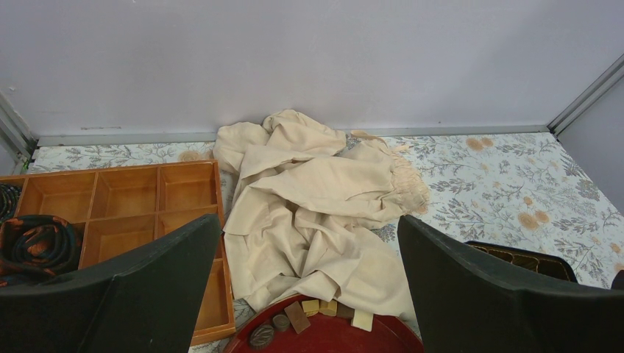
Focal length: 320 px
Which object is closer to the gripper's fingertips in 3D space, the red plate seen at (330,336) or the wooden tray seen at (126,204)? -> red plate
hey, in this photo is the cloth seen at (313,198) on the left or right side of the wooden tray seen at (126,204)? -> right
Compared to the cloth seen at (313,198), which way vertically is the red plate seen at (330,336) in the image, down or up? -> down
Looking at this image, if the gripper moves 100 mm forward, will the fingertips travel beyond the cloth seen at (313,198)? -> No
